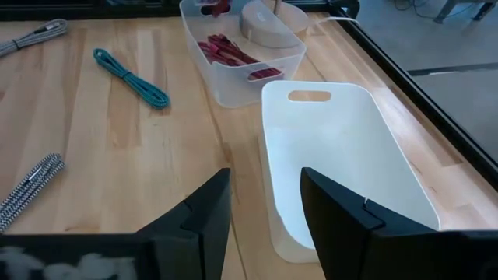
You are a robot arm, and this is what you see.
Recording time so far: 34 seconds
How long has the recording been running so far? The recording has been running for 34 seconds.
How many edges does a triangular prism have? Nine edges
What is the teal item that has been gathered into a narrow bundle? It is a bundled length of cord or cable.
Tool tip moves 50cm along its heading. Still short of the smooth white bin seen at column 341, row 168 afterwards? Nope.
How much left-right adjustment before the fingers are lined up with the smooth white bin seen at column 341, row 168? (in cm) Right by 11.3cm.
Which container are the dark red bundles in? The translucent plastic bin
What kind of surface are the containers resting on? A light wooden tabletop
